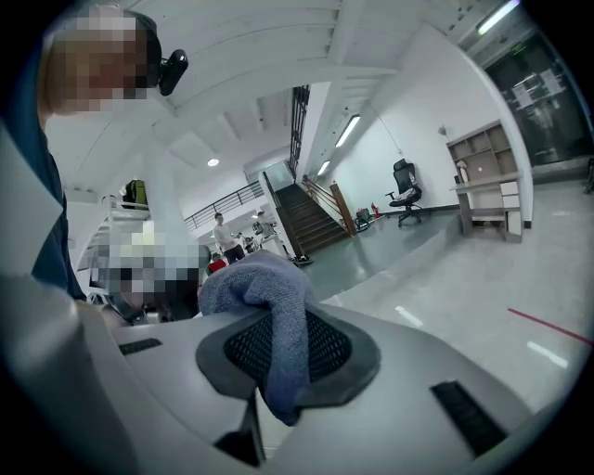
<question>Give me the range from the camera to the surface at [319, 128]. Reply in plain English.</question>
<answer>Around 2.4 m.</answer>
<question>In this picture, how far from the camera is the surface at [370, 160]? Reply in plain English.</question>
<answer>Somewhere near 3.1 m.</answer>
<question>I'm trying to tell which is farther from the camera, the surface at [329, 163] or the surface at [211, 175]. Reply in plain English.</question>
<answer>The surface at [211, 175] sits farther back.</answer>
